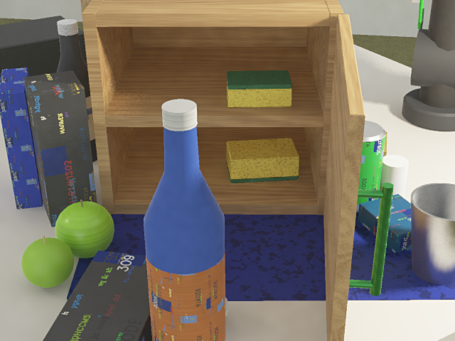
Q: From this vantage point, how far off is the sponge at x=262, y=160? Use a full sentence.
A: Relative to the camera, the sponge at x=262, y=160 sits at a depth of 41.0 in.
Q: Could you estimate how far pixel x=274, y=11 is from the camera? Use a full sentence.
A: The z-distance from the camera to pixel x=274, y=11 is 34.6 in.
Q: Camera distance of the bottle at x=185, y=239? Use a full sentence.
A: From the lens, the bottle at x=185, y=239 is about 24.5 in away.
